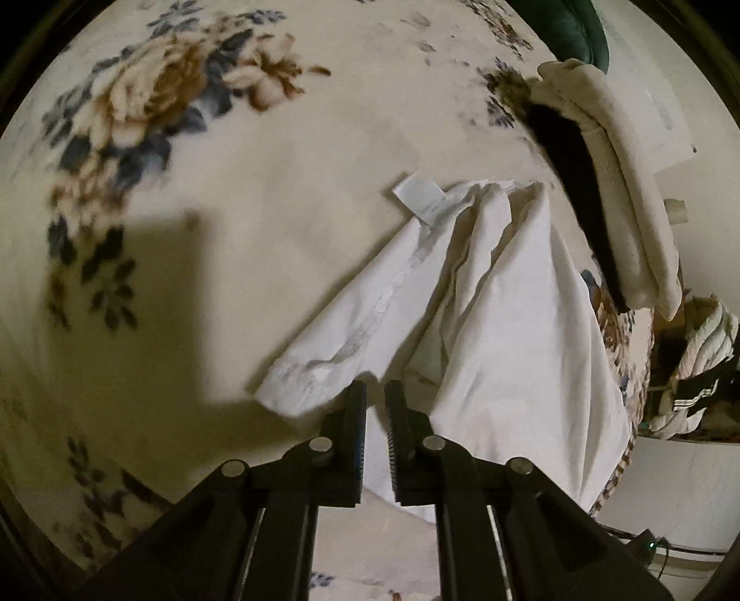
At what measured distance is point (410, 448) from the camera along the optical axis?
0.270 feet

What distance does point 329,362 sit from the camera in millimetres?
132

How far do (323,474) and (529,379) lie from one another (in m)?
0.17

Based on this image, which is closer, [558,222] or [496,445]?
[496,445]

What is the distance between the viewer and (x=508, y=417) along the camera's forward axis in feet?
0.56

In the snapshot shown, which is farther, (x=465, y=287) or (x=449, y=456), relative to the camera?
(x=465, y=287)

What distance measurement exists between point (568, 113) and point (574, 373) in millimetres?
265

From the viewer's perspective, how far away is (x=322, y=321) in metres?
0.13

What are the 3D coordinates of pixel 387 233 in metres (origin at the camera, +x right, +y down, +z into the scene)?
(0.009, -0.044, 0.149)

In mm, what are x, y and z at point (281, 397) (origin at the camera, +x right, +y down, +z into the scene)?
(-41, 38, 122)

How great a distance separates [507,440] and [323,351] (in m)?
0.14

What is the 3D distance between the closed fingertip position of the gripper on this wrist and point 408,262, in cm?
6.8

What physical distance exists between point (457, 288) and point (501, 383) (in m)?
0.07

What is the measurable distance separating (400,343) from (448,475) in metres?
0.09

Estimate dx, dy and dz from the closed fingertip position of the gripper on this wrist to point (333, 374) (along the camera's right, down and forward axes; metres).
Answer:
(-0.017, -0.007, 0.000)

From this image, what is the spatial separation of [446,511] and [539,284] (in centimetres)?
17.2

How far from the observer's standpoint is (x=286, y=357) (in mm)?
128

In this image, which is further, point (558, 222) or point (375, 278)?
point (558, 222)

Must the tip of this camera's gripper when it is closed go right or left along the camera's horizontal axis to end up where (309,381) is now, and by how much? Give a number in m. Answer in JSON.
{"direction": "left", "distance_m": 0.029}

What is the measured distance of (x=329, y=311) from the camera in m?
0.13

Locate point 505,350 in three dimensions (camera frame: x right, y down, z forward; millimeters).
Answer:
(84, 22, 164)

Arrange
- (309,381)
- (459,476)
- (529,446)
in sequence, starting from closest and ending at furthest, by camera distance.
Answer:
(459,476), (309,381), (529,446)

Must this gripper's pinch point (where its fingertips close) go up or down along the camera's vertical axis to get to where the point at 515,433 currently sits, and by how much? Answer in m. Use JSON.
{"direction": "down", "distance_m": 0.049}

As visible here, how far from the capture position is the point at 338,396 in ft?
0.43

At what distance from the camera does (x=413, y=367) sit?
15.0 cm

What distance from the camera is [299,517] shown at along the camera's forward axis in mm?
53

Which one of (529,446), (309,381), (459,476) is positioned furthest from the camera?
(529,446)
